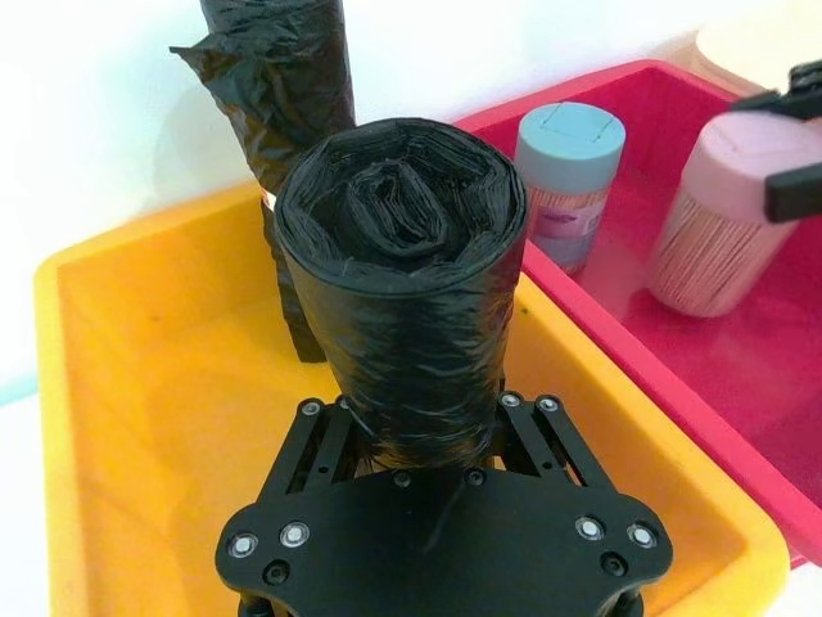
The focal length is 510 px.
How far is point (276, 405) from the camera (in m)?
0.250
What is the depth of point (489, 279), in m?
0.090
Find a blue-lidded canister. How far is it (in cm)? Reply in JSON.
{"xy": [569, 144], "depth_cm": 23.5}
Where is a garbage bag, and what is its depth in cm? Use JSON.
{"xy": [401, 215], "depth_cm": 10.8}
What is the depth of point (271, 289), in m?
0.293
